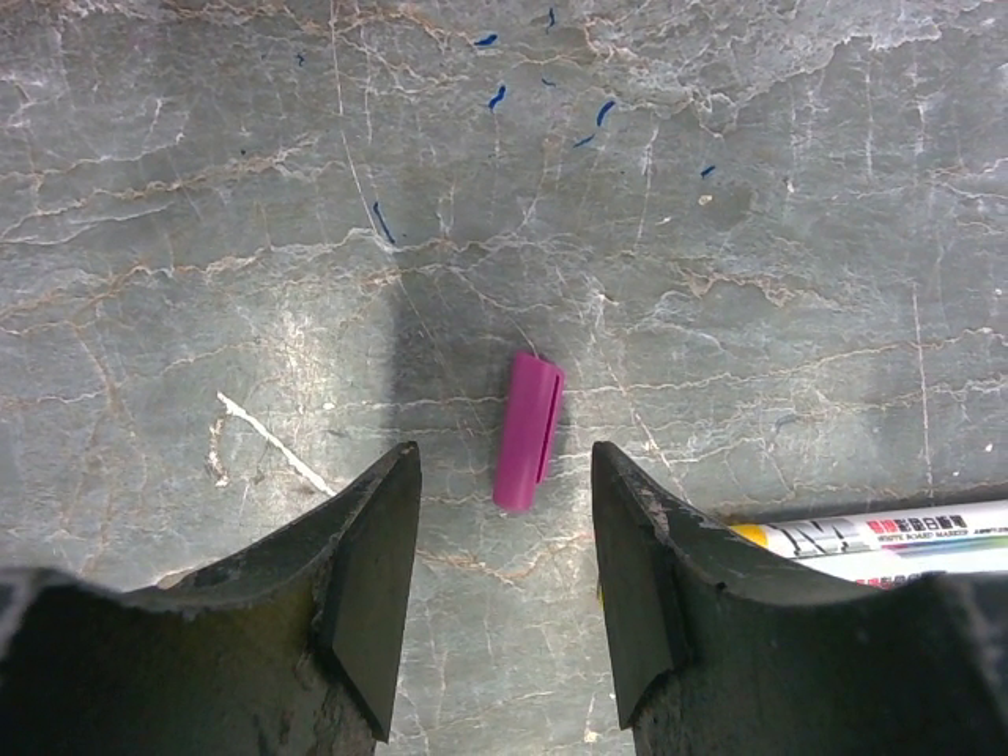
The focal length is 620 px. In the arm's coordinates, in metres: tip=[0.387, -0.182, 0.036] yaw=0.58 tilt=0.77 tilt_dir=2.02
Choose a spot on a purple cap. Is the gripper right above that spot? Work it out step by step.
Purple cap: pixel (537, 381)
Spot straight below the gripper: (498, 443)
Offset right in the picture ~ 0.010 m
Offset up in the picture ~ 0.016 m
Picture right, in the arm's axes = (cos(yaw), sin(yaw)) = (cos(0.58), sin(0.58)) = (0.836, 0.548)
Picture up, in the arm's axes = (-sin(yaw), cos(yaw)) = (-0.548, 0.836)
Move = offset right * picture right + offset up * picture up = 0.010 * (0.836, 0.548) + 0.016 * (-0.548, 0.836) = (0.000, 0.019) m
New position = tip + move = (0.387, -0.182) + (0.000, 0.019) = (0.387, -0.163) m
Length of the move = sqrt(0.000**2 + 0.019**2) = 0.019 m
Lined up (within 0.02 m)? 0.019 < 0.02, so yes
